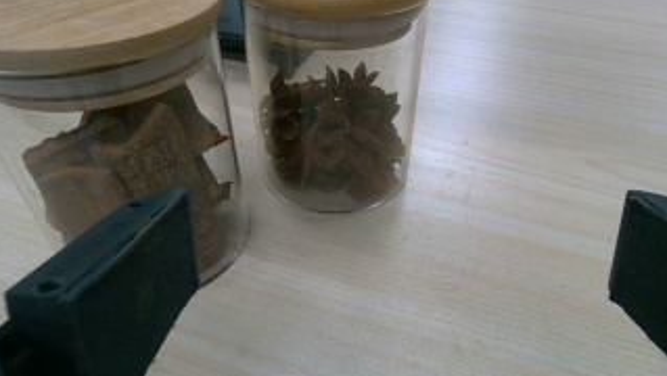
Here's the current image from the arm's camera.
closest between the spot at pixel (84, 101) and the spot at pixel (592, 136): spot at pixel (84, 101)
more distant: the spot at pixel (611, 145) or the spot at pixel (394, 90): spot at pixel (611, 145)
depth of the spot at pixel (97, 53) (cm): 9.6
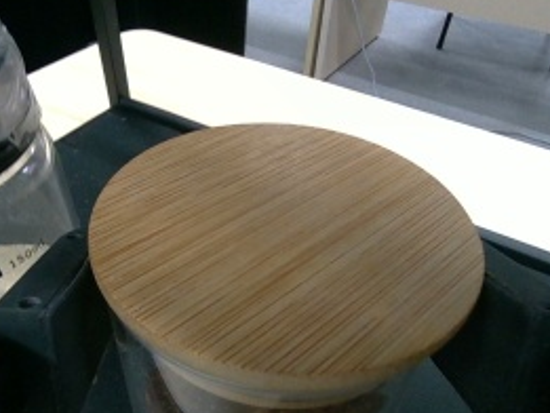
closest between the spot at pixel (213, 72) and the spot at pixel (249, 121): spot at pixel (249, 121)
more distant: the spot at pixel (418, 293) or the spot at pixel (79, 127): spot at pixel (79, 127)
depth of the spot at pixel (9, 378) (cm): 6.1
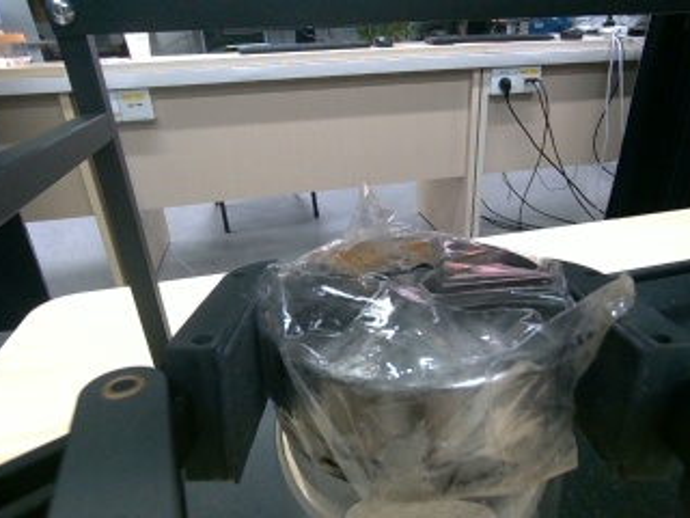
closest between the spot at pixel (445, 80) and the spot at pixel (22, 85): spot at pixel (22, 85)
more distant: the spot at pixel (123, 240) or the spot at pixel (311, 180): spot at pixel (311, 180)
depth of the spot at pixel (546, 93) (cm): 150.8
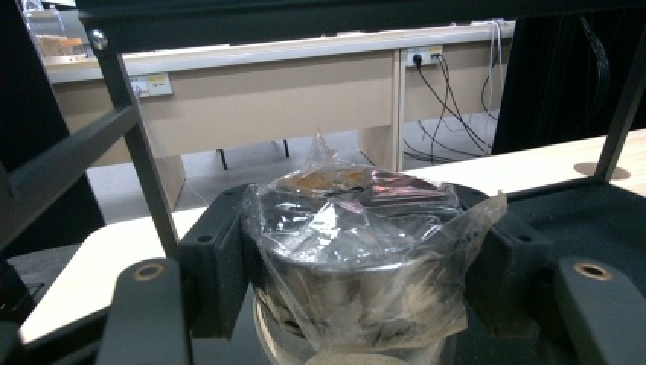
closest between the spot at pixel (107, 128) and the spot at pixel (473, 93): spot at pixel (107, 128)
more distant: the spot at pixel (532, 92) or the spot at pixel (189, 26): spot at pixel (532, 92)
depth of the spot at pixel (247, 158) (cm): 227.2
